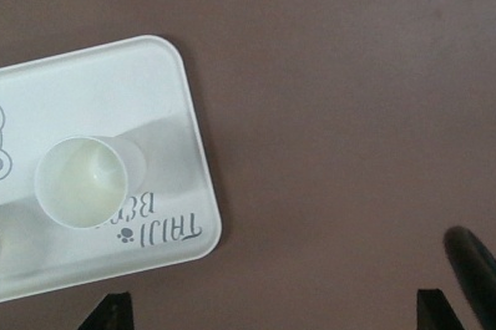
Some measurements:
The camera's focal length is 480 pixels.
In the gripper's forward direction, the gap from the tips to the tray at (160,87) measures 12.2in.
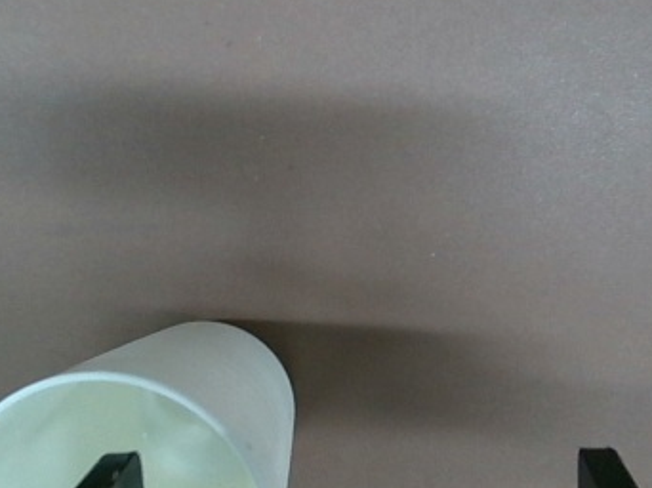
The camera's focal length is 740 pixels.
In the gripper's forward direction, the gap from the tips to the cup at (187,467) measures 2.9in.
